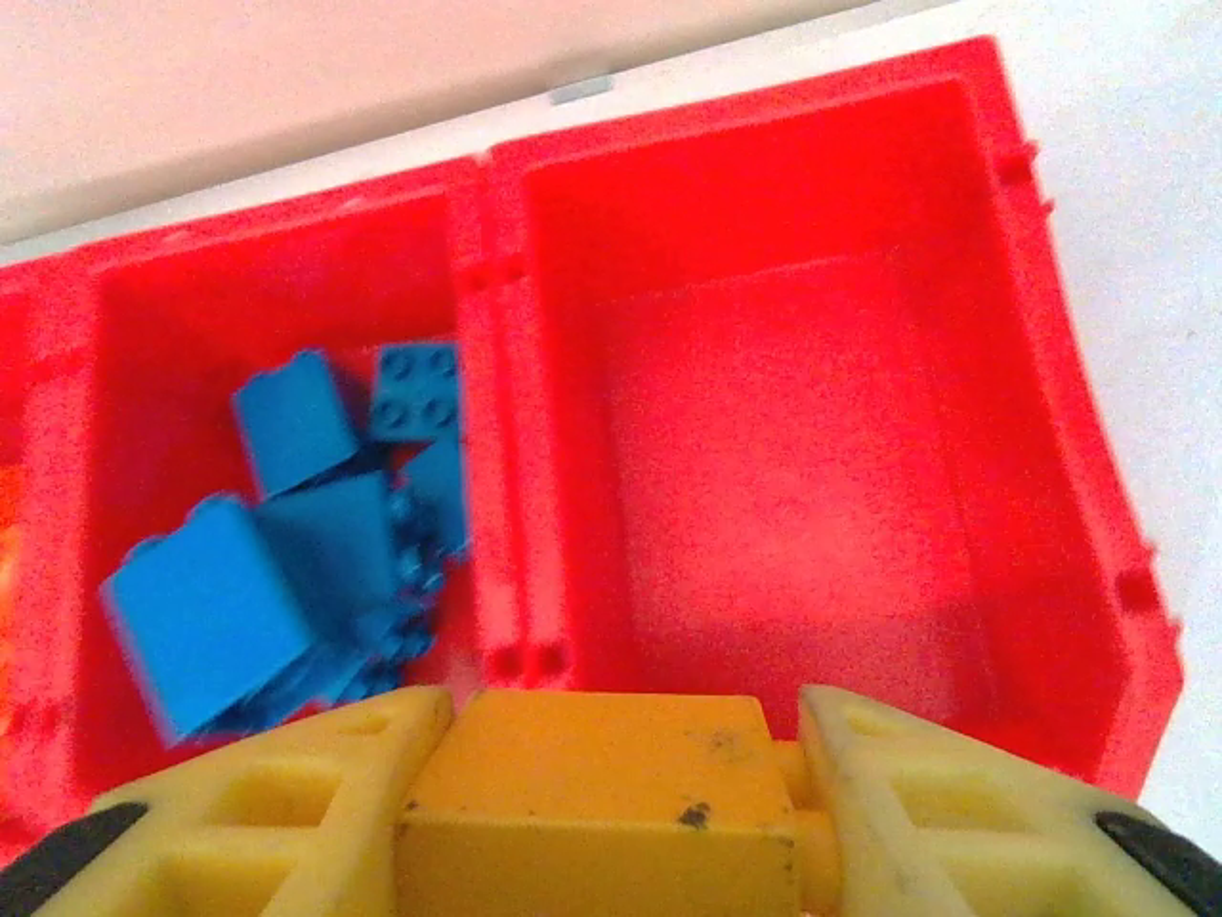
(1) how wide would u say the blue brick at <201, 602> is
(A) 3 centimeters (B) 2 centimeters (C) 5 centimeters
Solution: A
(2) Estimate depth: the blue brick at <201, 602>.
(A) 21 centimeters (B) 31 centimeters (C) 15 centimeters
Solution: C
(3) Estimate the camera's range to the blue lego at <298, 438>.
(A) 15 centimeters (B) 50 centimeters (C) 34 centimeters (D) 23 centimeters
Solution: D
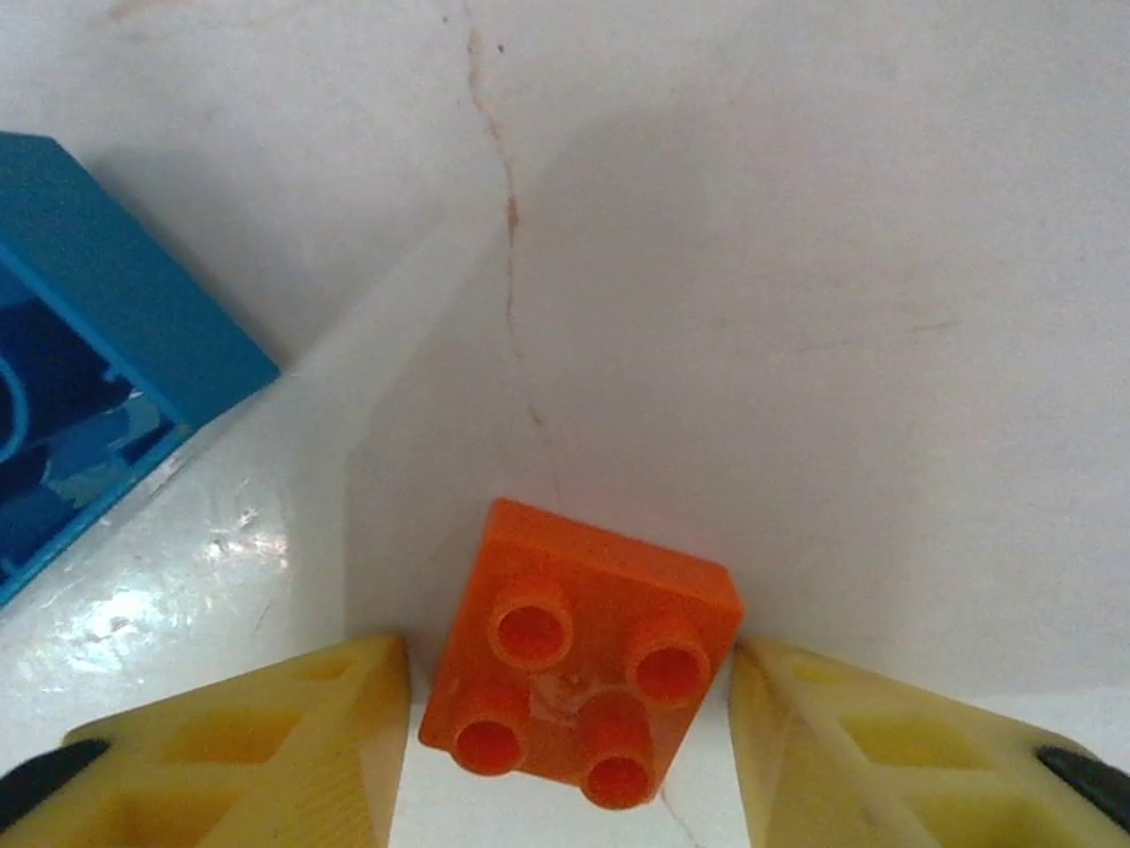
(4) how wide would u say the orange lego is
(Unit: centimeters) Round it.
Solution: 3 centimeters.
(5) Estimate depth: the blue block.
(A) 3 centimeters (B) 16 centimeters (C) 9 centimeters (D) 6 centimeters
Solution: D
(6) Estimate the camera's range to the orange lego.
(A) 14 centimeters (B) 8 centimeters
Solution: B
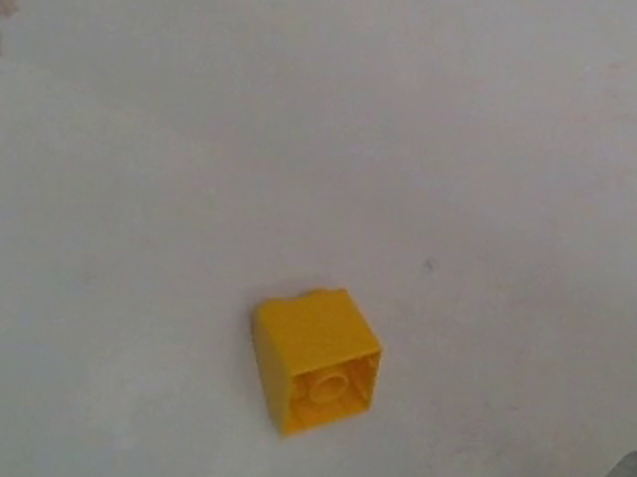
(7) how wide would u say the yellow studded plastic brick at <315, 343> is
(A) 4 centimeters (B) 2 centimeters (C) 1 centimeter (D) 7 centimeters
Solution: A
(8) Estimate depth: the yellow studded plastic brick at <315, 343>.
(A) 44 centimeters (B) 24 centimeters (C) 13 centimeters (D) 84 centimeters
Solution: B
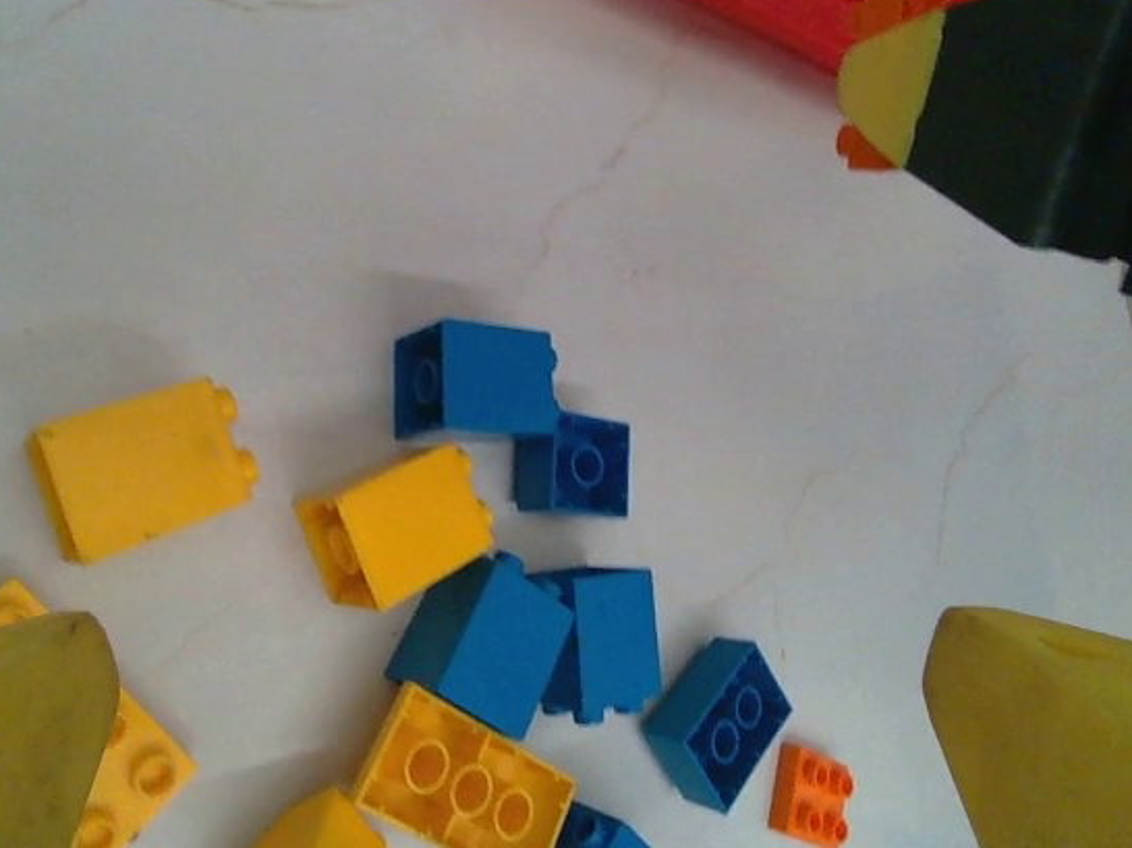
(9) Estimate depth: the blue brick at <465, 376>.
(A) 47 centimeters (B) 11 centimeters (C) 6 centimeters (D) 23 centimeters
Solution: D
